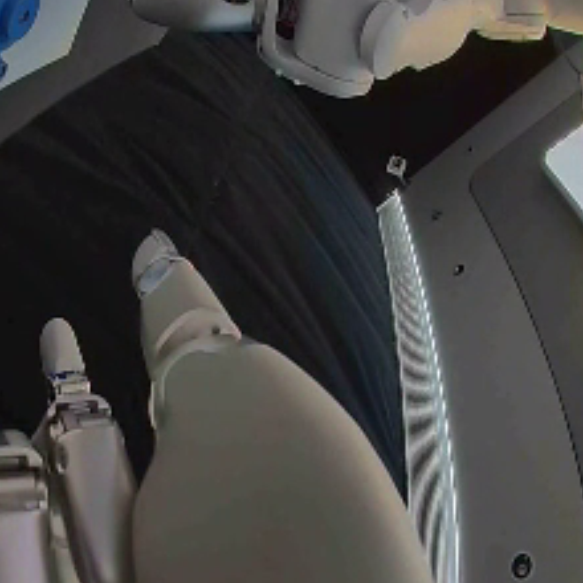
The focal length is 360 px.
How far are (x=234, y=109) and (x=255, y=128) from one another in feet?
0.480

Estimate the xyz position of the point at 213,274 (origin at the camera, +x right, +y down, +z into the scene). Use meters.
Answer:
(-0.223, -0.043, 1.035)

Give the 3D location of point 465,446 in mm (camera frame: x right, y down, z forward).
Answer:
(856, 522, 1605)

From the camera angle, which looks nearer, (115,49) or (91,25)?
(91,25)

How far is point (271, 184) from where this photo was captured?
1.646m

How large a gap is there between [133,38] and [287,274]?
0.934m

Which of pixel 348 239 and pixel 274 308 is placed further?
pixel 348 239

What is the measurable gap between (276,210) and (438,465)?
1178 mm

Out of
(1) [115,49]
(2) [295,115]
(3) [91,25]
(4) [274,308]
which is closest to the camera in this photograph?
(3) [91,25]

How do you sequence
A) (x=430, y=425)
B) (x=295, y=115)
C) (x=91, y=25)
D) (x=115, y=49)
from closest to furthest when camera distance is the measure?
(x=91, y=25) → (x=115, y=49) → (x=430, y=425) → (x=295, y=115)

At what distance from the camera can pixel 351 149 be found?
10.139ft

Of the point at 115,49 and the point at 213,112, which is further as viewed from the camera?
the point at 213,112

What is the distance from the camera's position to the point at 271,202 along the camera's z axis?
1.563 meters

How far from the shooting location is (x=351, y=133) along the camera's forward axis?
3035 mm

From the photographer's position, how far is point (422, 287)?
2.422 metres

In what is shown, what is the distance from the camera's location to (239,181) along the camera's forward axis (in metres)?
1.411

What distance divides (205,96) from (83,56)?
1.168 m

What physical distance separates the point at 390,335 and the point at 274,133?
1130 millimetres

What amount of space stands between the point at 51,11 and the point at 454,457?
1.857 meters

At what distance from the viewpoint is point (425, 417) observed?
5.919 feet

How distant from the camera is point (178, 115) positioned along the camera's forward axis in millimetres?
1258

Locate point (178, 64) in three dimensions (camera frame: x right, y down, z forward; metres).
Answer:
(-0.427, -0.822, 1.464)

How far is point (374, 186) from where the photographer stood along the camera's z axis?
3.281m
